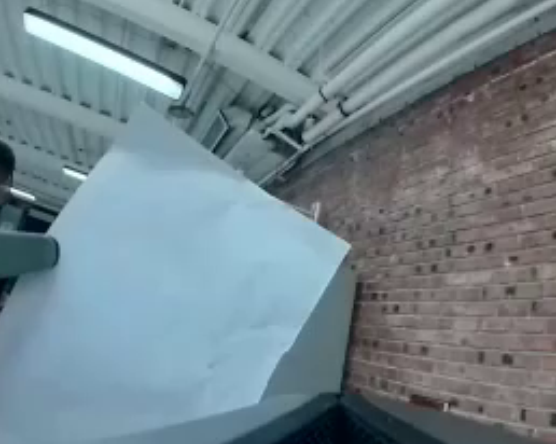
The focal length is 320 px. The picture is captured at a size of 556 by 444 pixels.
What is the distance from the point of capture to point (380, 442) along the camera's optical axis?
0.243 ft

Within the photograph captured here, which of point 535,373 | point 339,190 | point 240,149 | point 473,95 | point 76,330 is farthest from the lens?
point 240,149

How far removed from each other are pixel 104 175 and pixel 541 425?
1.154 meters

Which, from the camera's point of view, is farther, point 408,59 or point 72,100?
point 72,100

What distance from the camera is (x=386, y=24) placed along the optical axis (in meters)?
1.613

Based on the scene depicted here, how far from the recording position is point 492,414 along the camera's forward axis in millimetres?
801

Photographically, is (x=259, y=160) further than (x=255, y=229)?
Yes

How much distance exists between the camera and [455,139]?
133.5 centimetres

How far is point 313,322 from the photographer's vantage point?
142.1cm

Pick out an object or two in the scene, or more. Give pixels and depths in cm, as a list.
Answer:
- sheet (164, 300): 20.9 cm

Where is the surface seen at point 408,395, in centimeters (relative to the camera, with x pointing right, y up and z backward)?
(50.4, -70.3, -113.2)

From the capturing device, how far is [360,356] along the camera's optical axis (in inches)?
57.14

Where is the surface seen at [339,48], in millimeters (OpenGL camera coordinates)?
(360, 1111, -1917)

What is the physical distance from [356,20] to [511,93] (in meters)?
1.023

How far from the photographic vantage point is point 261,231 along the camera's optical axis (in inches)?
8.96

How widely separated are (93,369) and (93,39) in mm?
2377

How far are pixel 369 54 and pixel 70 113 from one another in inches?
129.16

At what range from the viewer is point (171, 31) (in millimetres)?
1887
